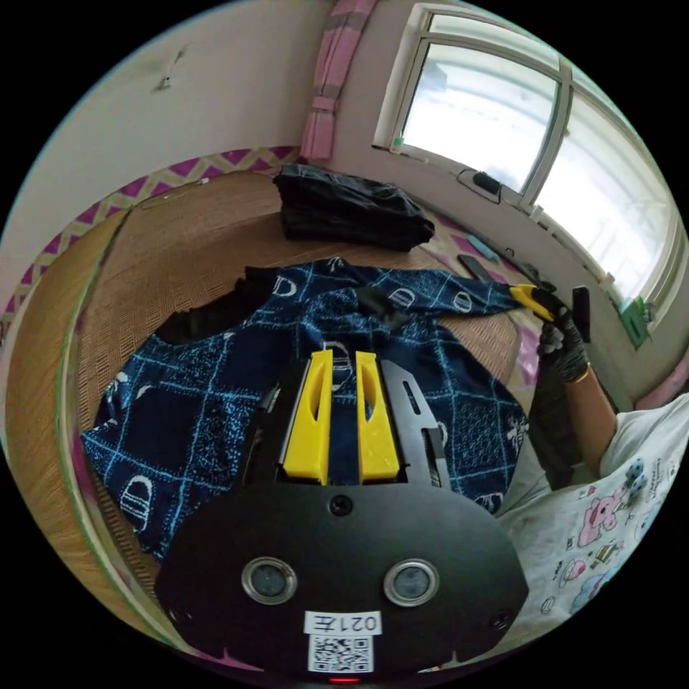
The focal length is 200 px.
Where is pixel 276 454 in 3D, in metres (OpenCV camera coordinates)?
(-0.026, 0.037, 0.064)

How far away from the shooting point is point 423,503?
0.149 ft

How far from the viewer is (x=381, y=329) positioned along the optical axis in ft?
1.052

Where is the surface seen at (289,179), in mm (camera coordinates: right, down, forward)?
(-145, -412, 373)

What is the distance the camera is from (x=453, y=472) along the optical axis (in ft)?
0.734

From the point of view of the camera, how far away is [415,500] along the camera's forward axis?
46 mm

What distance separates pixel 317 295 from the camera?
1.143 ft

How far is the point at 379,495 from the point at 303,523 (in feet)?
0.073

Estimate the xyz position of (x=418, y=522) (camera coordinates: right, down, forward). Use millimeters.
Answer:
(19, 46, 41)

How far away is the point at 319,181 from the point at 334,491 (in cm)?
55.7

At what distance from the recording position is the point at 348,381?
0.263 meters

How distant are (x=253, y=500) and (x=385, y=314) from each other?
33.2cm

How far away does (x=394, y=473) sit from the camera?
61 mm

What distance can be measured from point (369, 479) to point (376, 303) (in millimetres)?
323

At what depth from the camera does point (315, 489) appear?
0.050 metres

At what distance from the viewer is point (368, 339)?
1.011 feet
